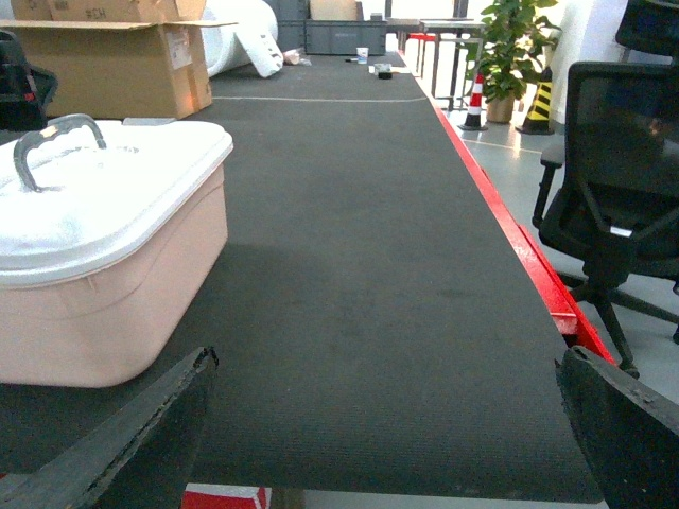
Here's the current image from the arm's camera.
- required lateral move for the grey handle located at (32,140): Left.
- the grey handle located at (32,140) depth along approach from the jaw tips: 27.0 centimeters.
